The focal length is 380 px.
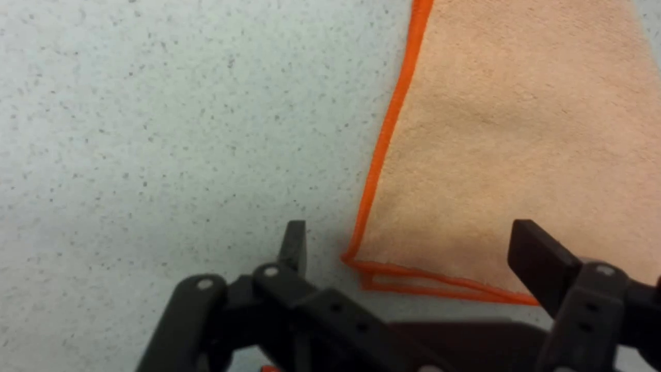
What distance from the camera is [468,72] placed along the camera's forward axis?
195mm

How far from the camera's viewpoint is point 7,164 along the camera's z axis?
0.607ft

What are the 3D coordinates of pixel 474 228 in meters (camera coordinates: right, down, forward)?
(0.081, 0.023, 0.216)

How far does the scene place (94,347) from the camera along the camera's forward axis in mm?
212

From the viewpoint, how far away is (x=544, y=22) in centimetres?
19.3

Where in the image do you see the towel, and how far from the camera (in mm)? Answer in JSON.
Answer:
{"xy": [496, 135], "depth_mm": 205}

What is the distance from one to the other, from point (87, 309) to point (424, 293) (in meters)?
0.189

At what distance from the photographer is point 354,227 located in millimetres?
210

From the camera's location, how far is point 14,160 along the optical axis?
0.607ft

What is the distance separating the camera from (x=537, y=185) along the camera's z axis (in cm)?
21.4

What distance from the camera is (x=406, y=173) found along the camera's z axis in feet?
0.672

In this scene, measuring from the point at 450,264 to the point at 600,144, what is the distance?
0.349ft

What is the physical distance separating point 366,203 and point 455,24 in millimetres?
101

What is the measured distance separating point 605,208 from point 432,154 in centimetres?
11.2

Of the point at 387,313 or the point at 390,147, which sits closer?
the point at 390,147

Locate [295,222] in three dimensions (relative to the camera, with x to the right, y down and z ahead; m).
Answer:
(-0.015, 0.014, 0.151)

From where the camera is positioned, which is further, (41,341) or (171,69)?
(41,341)

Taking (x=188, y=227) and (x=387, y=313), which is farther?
(x=387, y=313)
